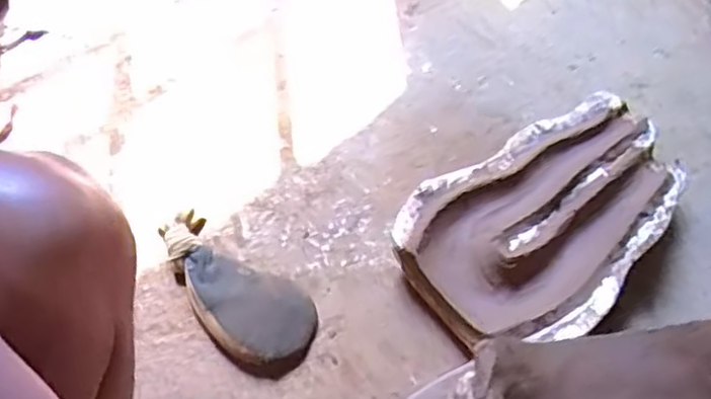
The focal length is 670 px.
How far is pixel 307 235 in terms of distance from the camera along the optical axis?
80.5 cm

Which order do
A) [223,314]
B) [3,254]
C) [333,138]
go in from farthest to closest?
[333,138], [223,314], [3,254]

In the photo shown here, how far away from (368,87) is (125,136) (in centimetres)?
32.6

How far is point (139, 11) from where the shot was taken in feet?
3.062

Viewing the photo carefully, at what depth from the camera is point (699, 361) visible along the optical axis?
0.408 metres

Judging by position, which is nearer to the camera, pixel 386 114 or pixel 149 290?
pixel 149 290

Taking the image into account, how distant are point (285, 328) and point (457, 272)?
197 mm

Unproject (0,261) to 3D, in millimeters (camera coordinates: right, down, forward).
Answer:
(-172, 30, 322)

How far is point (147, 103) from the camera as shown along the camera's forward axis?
2.896 feet

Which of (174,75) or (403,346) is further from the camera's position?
(174,75)

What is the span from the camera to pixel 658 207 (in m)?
0.754

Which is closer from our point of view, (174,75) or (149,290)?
(149,290)

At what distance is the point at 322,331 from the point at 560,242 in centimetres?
28.8

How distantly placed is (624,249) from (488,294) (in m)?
0.159

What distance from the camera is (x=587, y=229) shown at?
75.3 centimetres

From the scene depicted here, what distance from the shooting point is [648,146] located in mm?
803

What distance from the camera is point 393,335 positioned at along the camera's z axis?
759mm

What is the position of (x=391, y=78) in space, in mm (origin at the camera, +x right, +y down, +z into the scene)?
(48, -163, 897)

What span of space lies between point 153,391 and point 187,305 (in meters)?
0.101

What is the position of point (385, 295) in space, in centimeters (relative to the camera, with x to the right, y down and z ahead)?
(3.5, 11.2, 77.7)

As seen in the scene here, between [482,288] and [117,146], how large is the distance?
497mm

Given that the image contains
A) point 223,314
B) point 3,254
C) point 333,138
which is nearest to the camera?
point 3,254
